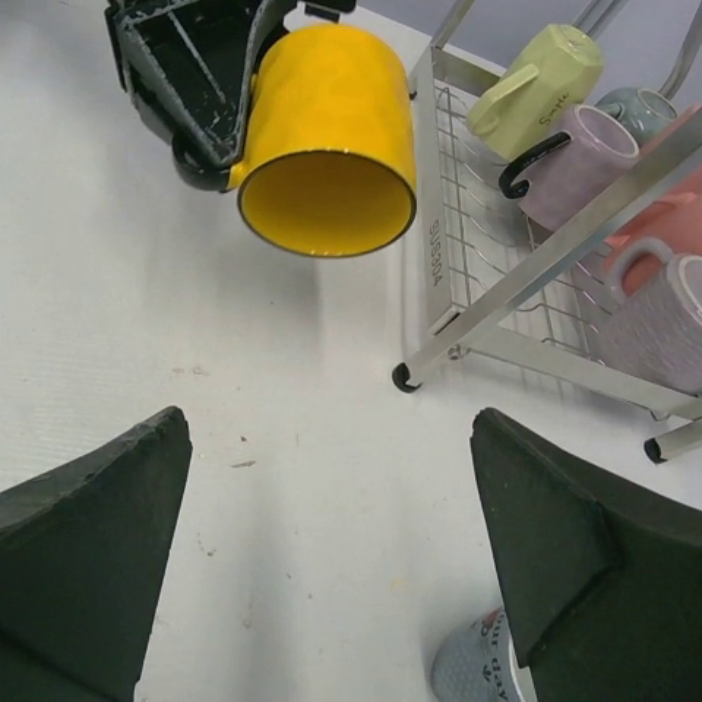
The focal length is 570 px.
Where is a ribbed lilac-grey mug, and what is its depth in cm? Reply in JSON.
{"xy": [590, 152], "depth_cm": 48.0}
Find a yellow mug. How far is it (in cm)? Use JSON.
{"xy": [323, 176], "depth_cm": 30.8}
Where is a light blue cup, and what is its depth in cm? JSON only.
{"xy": [645, 113], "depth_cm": 56.6}
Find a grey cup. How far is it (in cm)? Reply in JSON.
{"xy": [693, 328], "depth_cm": 40.7}
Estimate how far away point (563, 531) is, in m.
0.093
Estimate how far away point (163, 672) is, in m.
0.279
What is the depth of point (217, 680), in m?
0.287
